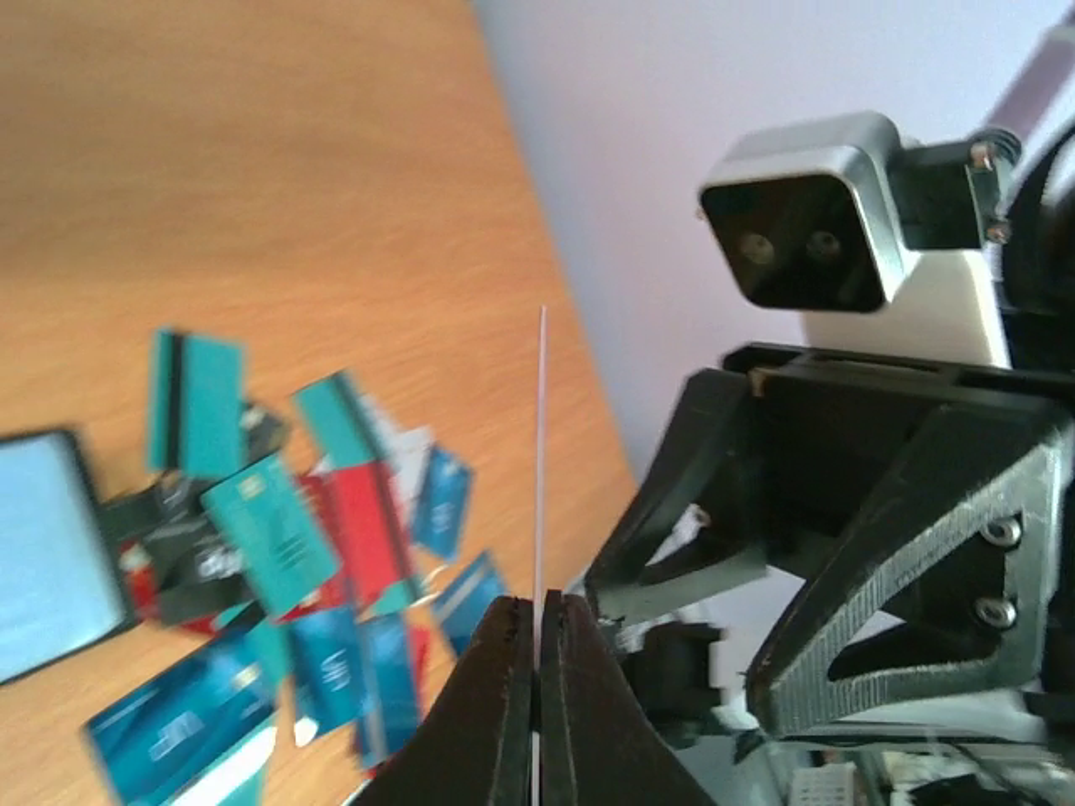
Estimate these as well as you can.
Estimate how far from the lens the blue card at column 256, row 507 is. In mm, please. Digits only.
Answer:
388
To grasp the blue card at column 256, row 507, what opening width is needed? In mm, please. Digits only.
Answer:
49
